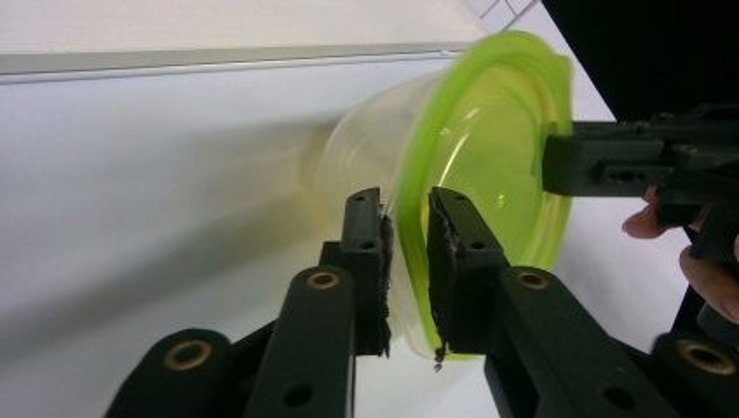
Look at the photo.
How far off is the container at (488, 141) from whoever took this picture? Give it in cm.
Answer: The container at (488, 141) sits about 13.8 cm away.
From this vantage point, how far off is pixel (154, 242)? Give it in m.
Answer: The camera is 0.127 m from pixel (154, 242).
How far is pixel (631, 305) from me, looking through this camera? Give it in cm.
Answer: Estimated at 28.5 cm.
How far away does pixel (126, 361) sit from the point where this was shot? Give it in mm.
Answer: Roughly 111 mm from the viewpoint.
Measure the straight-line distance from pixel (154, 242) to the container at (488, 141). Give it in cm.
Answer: Around 12.2 cm.
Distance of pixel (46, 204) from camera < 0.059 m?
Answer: no
